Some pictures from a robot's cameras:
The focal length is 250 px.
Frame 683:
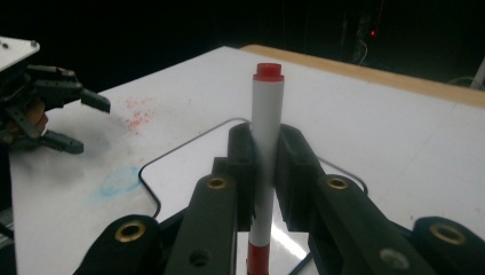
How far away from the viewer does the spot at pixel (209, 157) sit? 0.297m
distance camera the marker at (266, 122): 0.088m
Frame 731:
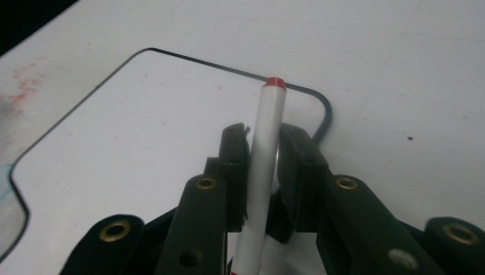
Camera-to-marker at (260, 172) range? 0.088m
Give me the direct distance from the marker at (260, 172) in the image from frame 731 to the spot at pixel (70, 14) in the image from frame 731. 0.476m
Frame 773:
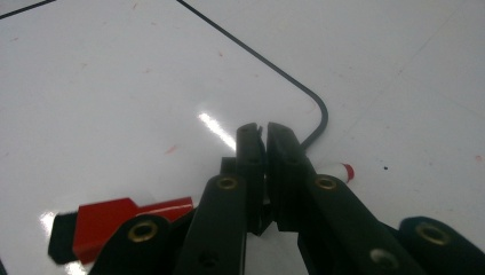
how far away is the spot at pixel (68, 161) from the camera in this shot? 0.117m
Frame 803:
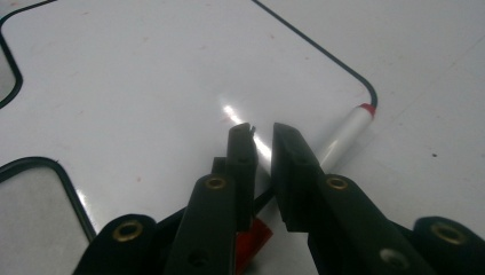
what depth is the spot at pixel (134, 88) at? 0.140m
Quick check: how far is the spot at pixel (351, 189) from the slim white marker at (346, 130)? 0.063m
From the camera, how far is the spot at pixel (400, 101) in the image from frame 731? 0.131m
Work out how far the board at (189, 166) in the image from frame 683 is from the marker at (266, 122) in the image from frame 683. 0.216m
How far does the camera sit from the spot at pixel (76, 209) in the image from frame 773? 0.106m
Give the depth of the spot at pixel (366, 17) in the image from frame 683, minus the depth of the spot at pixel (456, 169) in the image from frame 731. 1.572m
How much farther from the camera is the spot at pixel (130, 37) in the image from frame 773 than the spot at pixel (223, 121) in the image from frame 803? 0.034m
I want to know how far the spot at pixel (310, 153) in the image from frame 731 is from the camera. 0.076m
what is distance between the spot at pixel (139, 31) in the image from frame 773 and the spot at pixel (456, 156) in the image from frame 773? 0.208m
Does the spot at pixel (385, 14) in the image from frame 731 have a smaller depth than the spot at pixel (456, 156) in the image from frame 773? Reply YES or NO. NO
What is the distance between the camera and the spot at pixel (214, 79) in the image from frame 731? 0.184m
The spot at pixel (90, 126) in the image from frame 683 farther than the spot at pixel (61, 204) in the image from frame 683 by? 0.130m
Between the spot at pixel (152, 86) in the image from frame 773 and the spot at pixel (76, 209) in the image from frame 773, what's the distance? 0.074m
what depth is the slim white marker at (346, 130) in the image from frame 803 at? 0.124m
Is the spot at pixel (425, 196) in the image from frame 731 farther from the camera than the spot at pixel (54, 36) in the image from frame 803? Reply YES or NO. NO
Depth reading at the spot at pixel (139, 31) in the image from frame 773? 0.169m
